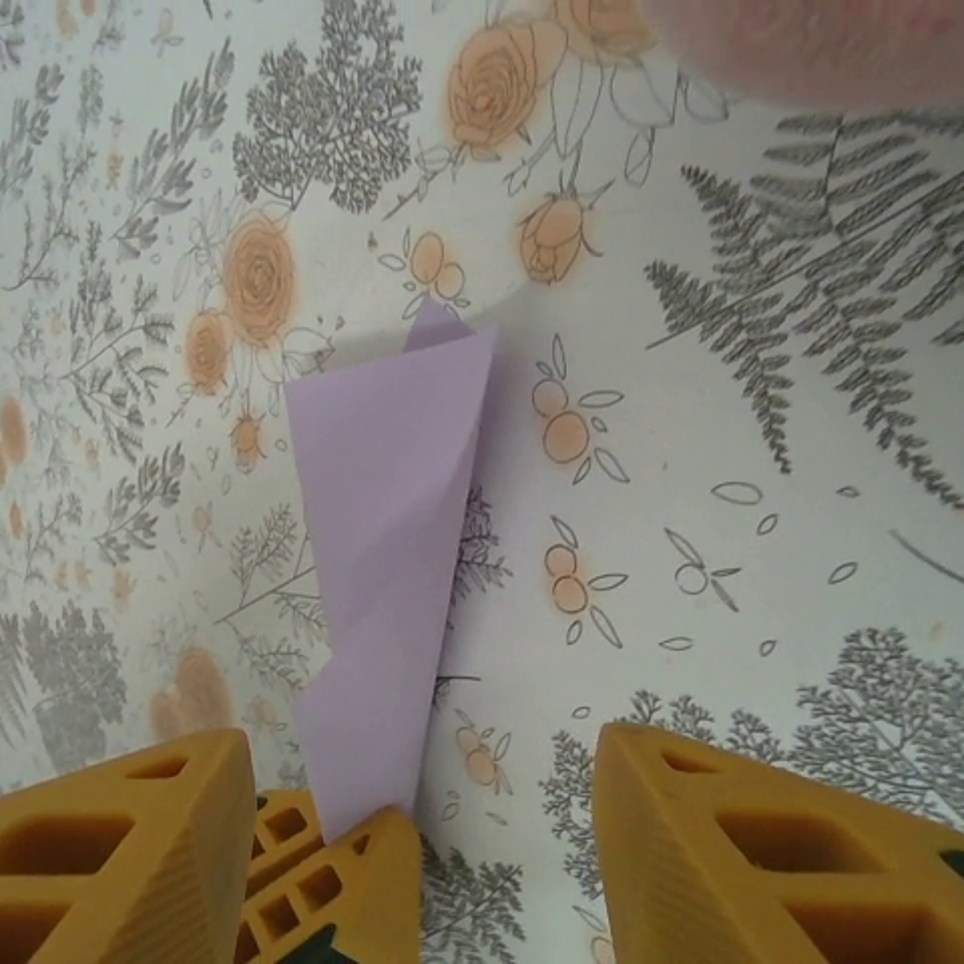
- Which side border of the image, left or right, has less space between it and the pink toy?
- Right.
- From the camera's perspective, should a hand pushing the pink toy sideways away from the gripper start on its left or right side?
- Left.
